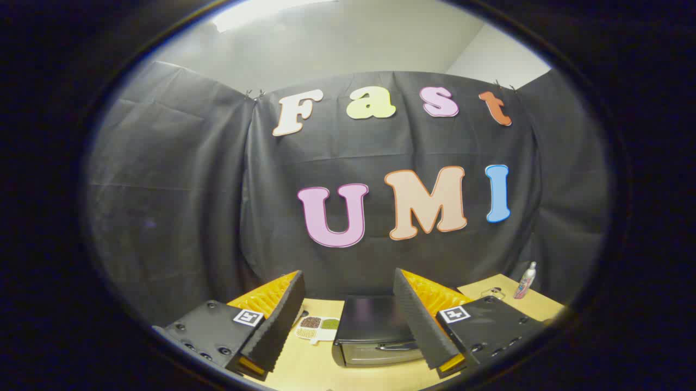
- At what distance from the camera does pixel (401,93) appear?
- Somewhere near 26.5 in.
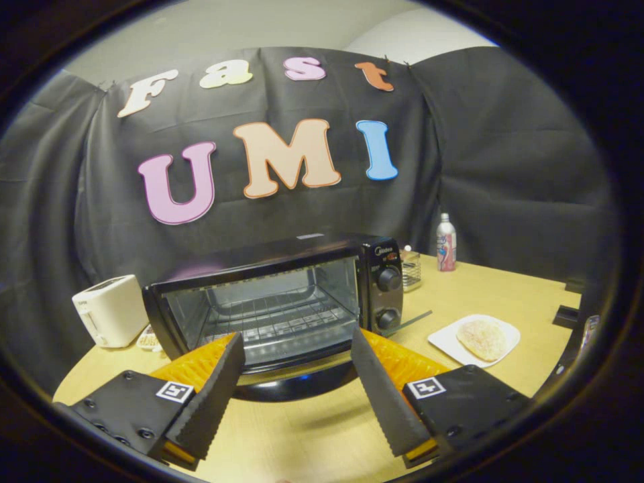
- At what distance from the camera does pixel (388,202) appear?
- Somewhere near 35.6 in.
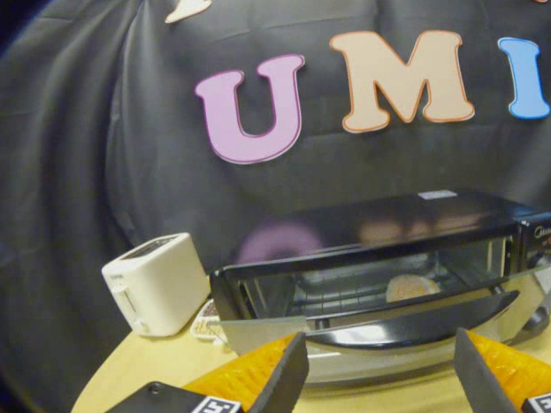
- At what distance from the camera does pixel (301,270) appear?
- Somewhere near 8.5 in.
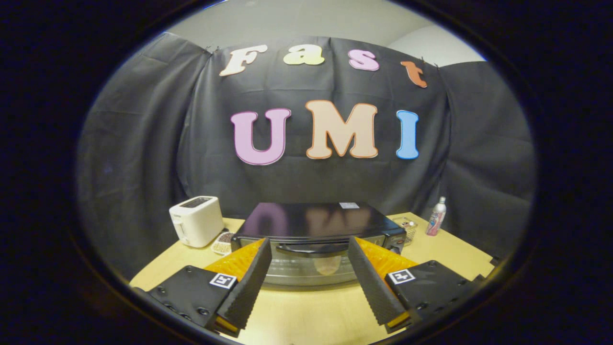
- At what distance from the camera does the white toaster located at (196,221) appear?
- Somewhere near 15.8 in.
